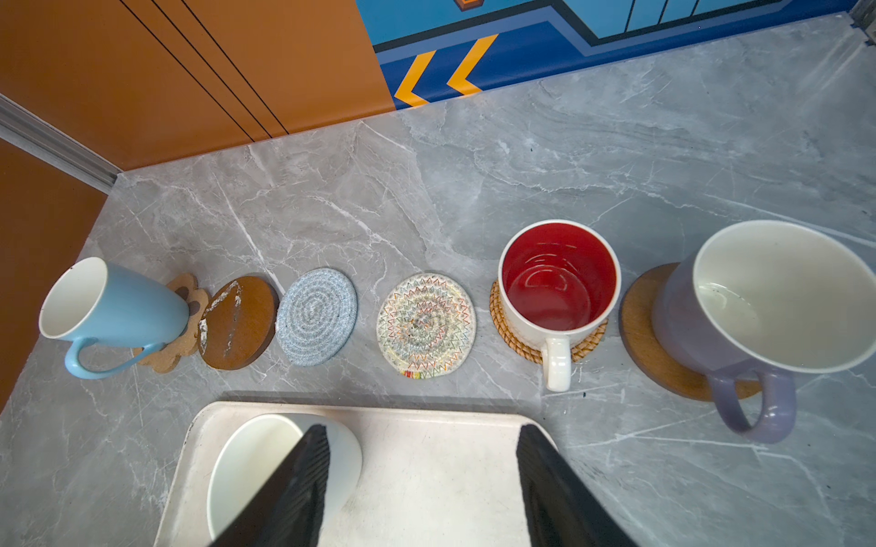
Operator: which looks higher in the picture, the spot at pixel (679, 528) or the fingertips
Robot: The fingertips
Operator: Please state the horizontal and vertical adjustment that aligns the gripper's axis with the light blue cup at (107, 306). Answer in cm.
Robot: Left: 32.4 centimeters; down: 9.0 centimeters
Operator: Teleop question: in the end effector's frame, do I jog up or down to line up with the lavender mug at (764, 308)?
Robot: Down
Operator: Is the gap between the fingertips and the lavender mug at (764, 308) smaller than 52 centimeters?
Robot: Yep
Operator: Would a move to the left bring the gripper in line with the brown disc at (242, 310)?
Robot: Yep
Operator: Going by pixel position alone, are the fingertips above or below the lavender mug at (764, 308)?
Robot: Below
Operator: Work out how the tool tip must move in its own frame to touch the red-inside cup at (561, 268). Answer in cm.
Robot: Right: 13.1 centimeters; down: 4.8 centimeters; forward: 19.8 centimeters
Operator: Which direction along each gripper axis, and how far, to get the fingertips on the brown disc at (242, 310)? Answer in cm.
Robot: Left: 22.7 centimeters; down: 13.2 centimeters; forward: 25.8 centimeters
